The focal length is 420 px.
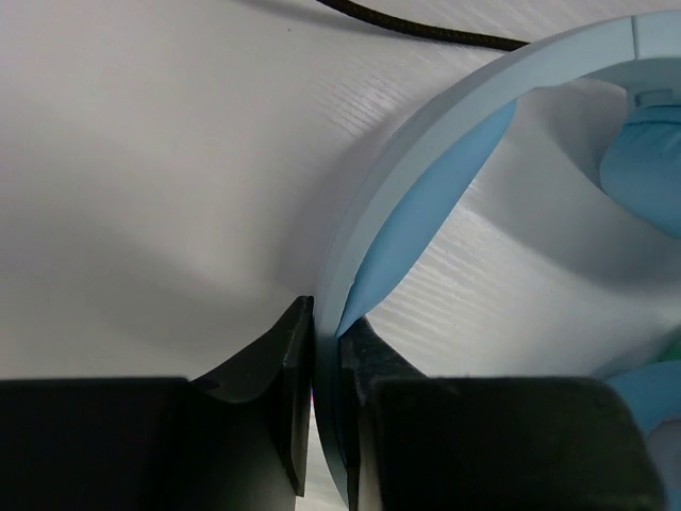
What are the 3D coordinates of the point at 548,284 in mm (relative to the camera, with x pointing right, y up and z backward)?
(86, -10, -174)

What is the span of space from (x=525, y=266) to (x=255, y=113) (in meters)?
0.121

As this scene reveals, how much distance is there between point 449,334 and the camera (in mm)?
170

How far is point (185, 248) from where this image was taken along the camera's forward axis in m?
0.145

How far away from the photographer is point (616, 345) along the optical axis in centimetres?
18.6

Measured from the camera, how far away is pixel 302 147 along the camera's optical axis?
0.146 m

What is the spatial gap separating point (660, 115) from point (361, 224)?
91 millimetres

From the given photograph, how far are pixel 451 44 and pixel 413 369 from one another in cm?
12.1

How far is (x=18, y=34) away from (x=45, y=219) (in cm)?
5.6

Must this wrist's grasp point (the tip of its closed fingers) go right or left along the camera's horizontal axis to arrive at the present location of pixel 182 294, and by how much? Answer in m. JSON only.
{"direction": "left", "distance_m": 0.052}

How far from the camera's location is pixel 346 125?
0.147m

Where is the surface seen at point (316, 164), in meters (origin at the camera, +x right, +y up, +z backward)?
(-0.010, 0.034, -0.148)

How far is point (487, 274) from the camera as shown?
0.168 metres

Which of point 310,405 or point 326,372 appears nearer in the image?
point 326,372

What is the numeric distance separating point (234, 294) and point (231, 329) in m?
0.013

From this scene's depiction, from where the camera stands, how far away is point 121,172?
0.450ft

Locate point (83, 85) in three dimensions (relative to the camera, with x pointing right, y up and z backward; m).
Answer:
(-0.082, 0.056, -0.130)

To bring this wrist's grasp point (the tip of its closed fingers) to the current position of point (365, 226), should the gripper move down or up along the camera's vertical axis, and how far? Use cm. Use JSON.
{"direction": "up", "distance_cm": 2.5}

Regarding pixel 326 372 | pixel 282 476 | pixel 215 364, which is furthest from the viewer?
pixel 215 364

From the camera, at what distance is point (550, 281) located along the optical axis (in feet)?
0.571

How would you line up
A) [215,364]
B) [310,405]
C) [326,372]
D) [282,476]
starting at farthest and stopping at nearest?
1. [215,364]
2. [310,405]
3. [326,372]
4. [282,476]

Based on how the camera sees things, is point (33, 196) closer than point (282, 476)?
No

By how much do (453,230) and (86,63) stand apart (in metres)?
0.137

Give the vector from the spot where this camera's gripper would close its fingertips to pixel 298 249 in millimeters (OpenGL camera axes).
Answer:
(-11, 21, -3)

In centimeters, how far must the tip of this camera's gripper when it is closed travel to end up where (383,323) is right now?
2.7

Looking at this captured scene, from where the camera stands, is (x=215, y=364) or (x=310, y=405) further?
(x=215, y=364)

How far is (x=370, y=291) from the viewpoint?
113mm
